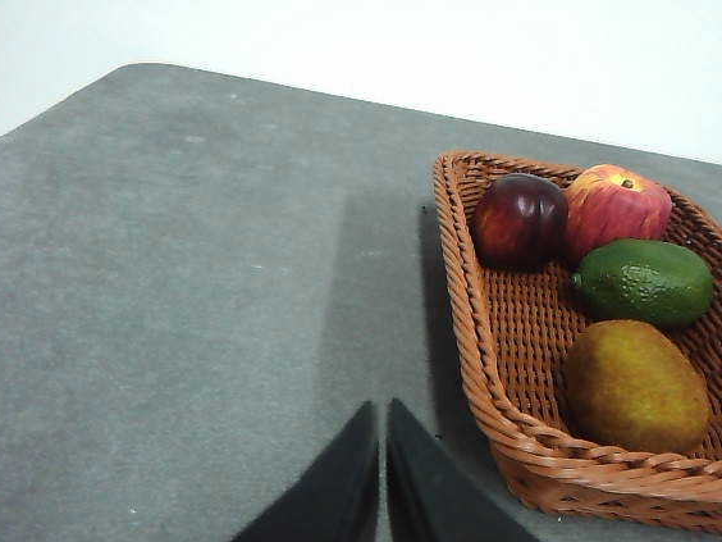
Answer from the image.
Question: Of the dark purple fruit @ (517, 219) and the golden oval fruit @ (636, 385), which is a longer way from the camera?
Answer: the dark purple fruit

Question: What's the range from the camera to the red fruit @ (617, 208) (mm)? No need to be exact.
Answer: 374mm

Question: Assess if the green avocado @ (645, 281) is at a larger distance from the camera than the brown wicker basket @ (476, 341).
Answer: yes

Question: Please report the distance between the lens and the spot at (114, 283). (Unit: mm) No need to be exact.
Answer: 338mm

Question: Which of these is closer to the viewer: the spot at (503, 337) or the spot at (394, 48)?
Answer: the spot at (503, 337)

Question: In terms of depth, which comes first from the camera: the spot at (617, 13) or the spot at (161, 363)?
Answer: the spot at (161, 363)

